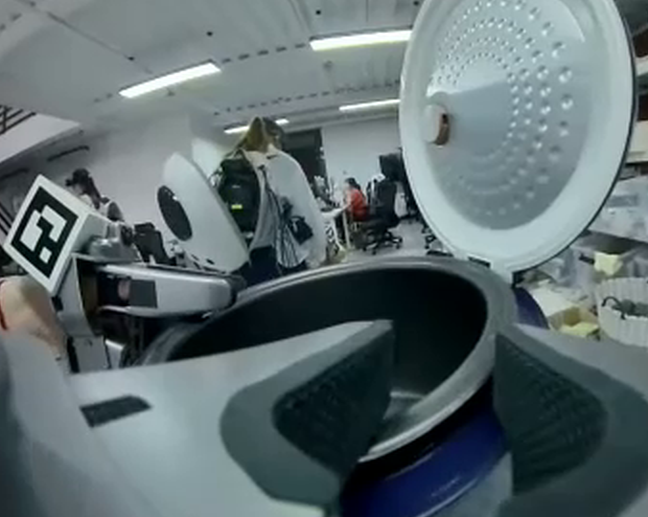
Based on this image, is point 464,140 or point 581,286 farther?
point 581,286

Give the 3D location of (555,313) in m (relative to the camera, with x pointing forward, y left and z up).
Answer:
(1.288, -1.220, -0.380)

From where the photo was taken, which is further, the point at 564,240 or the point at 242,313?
the point at 242,313

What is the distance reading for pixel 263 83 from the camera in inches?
156.94

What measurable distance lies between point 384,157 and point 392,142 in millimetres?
380

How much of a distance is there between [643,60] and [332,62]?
365.7cm

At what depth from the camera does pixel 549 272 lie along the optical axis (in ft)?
5.397

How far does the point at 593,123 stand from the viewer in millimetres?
93

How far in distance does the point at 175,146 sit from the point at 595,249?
18.093ft

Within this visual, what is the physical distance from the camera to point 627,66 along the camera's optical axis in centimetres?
5.9

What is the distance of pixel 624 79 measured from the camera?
64mm

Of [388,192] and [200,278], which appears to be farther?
[388,192]

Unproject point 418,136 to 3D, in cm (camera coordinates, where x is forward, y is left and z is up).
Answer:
(28.6, -9.8, 13.2)

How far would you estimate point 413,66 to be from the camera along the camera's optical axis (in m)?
0.259

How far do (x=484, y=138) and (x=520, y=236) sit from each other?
0.286 ft

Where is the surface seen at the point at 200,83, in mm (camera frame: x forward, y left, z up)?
(3680, 1861, 2234)

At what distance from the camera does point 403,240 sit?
4420 mm

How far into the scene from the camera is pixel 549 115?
0.123m

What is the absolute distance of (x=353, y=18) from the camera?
237.2 centimetres

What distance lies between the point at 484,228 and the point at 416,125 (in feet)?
0.488

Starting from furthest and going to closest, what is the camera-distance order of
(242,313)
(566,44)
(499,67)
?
(242,313) > (499,67) > (566,44)

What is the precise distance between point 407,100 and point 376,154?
239.00 inches

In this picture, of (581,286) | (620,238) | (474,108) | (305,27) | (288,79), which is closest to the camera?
(474,108)
